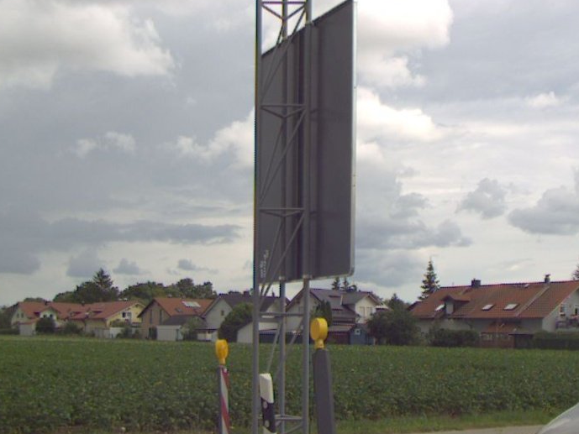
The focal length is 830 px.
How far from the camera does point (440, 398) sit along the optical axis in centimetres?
1698

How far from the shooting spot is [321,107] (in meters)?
8.18

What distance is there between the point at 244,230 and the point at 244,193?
400mm

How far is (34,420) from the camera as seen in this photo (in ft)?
40.9

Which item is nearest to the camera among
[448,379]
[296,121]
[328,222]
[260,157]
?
[328,222]

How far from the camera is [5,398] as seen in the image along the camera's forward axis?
1244 cm

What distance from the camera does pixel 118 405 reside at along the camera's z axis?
14.2 metres

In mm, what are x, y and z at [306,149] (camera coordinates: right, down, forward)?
(162, -637, 8304)

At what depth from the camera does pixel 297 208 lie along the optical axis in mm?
8184

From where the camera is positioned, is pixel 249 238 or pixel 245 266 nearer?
pixel 245 266

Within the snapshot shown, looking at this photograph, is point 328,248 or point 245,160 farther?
point 245,160

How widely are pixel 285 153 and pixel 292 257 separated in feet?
3.48

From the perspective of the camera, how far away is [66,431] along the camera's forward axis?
12195 mm

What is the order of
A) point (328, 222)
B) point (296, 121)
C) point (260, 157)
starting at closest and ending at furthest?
point (328, 222) < point (296, 121) < point (260, 157)

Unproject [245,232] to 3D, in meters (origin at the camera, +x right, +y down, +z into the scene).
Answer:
(-0.43, 0.14, 8.13)

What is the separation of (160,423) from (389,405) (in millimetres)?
5005

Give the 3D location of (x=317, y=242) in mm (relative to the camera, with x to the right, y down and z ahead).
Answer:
(269, 236, 8001)

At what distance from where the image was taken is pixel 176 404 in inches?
531

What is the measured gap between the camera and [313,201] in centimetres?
804

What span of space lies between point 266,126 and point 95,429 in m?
5.96

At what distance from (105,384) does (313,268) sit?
8158mm

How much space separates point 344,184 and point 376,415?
8.20m
